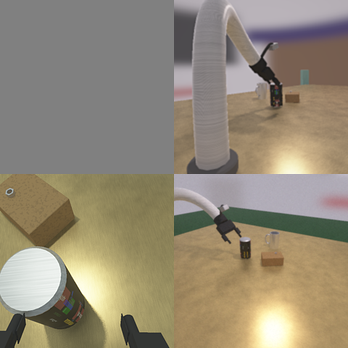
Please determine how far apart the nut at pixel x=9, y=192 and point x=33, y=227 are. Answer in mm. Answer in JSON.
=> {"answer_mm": 86}
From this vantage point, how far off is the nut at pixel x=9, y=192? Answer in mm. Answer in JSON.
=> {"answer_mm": 316}
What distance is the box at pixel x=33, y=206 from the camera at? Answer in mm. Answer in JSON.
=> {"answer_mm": 300}
